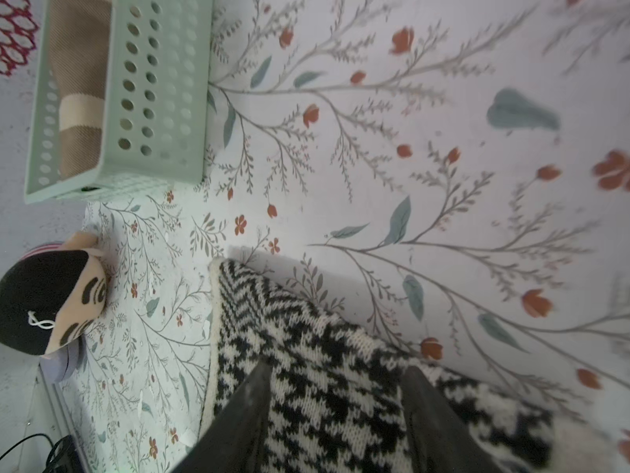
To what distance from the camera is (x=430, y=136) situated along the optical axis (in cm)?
14.4

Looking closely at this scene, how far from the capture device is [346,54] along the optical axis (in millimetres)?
182

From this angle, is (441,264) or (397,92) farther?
(397,92)

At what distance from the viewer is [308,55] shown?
0.203 metres

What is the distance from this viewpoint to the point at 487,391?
4.24 inches

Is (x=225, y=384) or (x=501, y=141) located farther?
(x=225, y=384)

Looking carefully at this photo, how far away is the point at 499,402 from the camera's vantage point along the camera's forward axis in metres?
0.103

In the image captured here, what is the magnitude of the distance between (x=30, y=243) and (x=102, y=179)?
45.8cm

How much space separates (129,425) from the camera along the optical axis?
335 mm

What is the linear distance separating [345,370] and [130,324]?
1.061ft

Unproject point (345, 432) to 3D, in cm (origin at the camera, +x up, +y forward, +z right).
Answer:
(-10.3, 14.9, 1.8)

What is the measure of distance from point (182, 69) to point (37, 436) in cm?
69.1

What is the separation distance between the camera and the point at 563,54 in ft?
0.362

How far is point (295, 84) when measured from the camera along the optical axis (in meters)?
0.209

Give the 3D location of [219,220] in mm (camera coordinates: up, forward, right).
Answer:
(14, 256, -88)

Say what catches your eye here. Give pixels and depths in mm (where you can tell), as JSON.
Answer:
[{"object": "pale band", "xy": [82, 112]}, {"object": "mint-green basket", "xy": [158, 81], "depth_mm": 239}]

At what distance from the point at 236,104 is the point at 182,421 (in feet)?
0.946

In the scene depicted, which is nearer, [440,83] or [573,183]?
[573,183]
